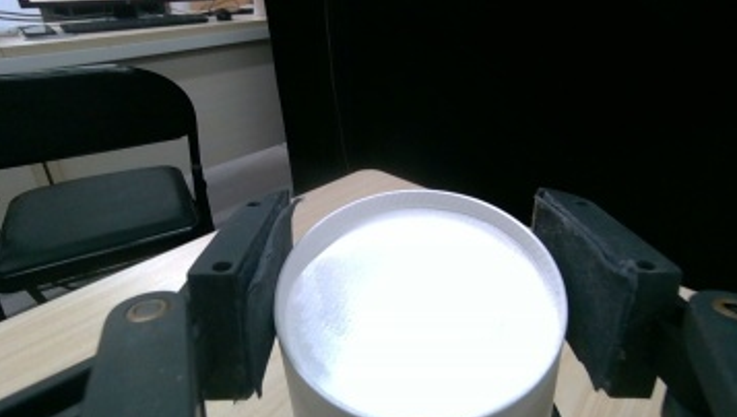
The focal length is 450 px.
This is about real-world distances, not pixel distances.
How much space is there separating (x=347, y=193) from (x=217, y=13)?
131.3cm

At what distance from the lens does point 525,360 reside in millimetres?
73

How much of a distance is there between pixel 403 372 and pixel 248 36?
1630 mm

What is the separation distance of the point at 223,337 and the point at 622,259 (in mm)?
66

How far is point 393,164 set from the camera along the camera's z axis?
4.703 ft

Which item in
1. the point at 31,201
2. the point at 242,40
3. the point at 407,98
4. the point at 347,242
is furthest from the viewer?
the point at 242,40

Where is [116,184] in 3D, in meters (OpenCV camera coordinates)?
(-0.630, -0.060, 1.117)

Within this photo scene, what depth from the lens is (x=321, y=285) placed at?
8.6 centimetres

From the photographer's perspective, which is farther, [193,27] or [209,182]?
[209,182]

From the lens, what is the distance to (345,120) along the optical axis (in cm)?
151.8

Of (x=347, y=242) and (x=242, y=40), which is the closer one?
(x=347, y=242)

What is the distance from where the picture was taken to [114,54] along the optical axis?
126.6cm

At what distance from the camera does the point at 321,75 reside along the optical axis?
56.00 inches

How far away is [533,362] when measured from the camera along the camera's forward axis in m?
0.072

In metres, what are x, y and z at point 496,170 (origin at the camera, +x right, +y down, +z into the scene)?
(0.330, -0.099, 1.150)

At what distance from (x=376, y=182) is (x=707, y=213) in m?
0.670

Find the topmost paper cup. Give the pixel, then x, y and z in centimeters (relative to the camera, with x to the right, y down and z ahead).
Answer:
(420, 308), at (0.9, 1.8, 8.2)

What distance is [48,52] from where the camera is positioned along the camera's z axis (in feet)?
3.785
